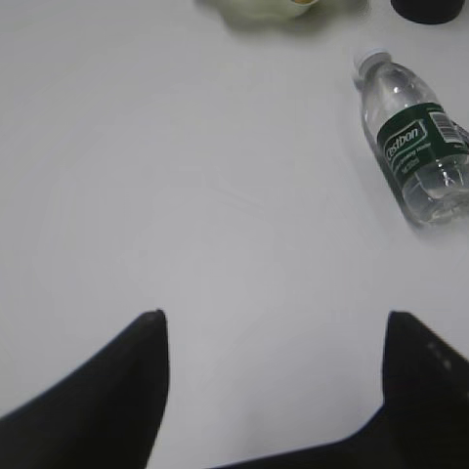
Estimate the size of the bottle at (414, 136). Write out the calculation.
Real size ≈ 16.3 cm
Endpoints: (367, 52), (457, 213)
Apparent size = √((457 − 367)² + (213 − 52)²) = 184 px
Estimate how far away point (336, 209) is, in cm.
39.6
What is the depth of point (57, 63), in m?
0.480
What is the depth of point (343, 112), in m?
0.451
